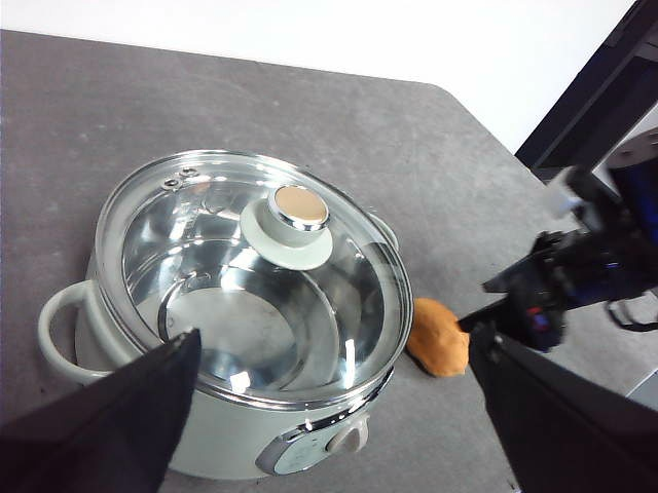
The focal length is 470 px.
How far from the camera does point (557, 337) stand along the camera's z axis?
16.15 inches

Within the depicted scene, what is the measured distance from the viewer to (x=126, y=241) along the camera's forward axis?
1.092ft

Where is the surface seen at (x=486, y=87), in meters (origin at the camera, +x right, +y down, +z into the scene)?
(0.404, -0.430, 1.262)

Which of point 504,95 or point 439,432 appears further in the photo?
point 504,95

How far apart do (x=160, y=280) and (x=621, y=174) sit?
37.1 centimetres

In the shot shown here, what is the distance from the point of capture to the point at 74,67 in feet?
2.093

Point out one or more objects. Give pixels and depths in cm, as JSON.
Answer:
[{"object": "pot", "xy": [231, 437], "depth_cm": 29.6}, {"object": "potato", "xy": [441, 337], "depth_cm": 48.9}]

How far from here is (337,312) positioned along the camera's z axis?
0.428 metres

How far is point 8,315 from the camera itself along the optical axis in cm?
38.7

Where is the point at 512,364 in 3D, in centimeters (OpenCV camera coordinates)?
(4.0, 2.7, 10.7)

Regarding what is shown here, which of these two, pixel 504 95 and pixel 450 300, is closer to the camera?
pixel 450 300

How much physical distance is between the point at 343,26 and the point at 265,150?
0.373m

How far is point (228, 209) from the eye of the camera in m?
0.410

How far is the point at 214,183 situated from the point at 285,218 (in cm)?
11.3

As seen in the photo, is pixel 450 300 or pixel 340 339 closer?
pixel 340 339

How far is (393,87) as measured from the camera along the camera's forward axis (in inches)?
40.53

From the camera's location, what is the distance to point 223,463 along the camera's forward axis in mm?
319

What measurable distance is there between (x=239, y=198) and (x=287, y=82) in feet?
1.656
